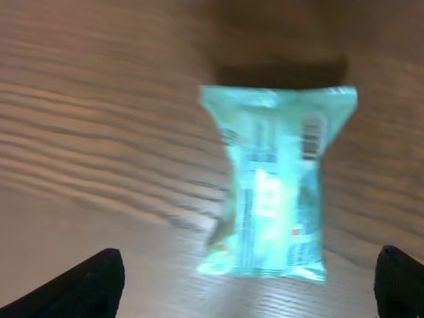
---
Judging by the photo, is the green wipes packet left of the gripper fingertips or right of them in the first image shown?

Right.

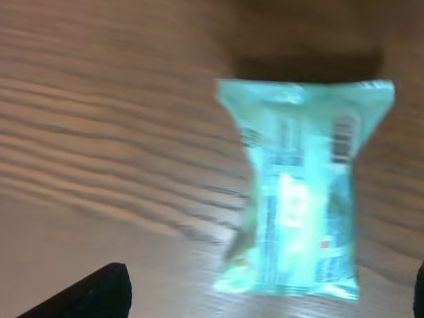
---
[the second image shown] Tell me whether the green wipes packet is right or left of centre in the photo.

Right.

